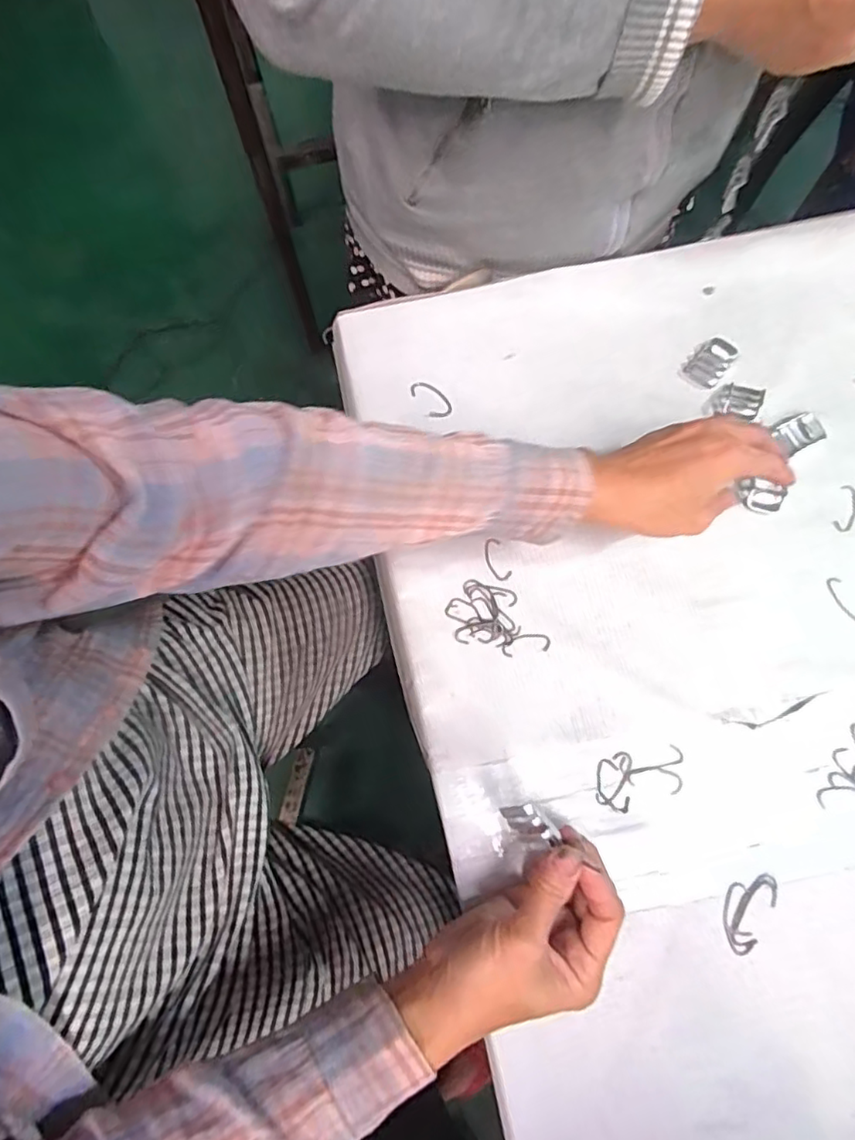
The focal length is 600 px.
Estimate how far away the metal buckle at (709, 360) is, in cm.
46.9
